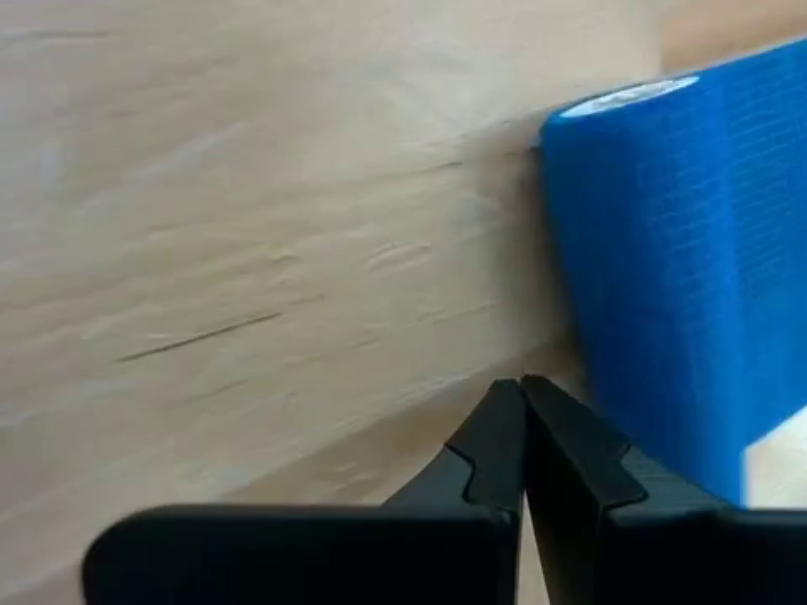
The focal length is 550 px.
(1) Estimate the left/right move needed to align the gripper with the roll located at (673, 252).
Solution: Just about 26 mm right.
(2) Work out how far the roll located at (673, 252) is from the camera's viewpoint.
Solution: 100 mm, roughly.
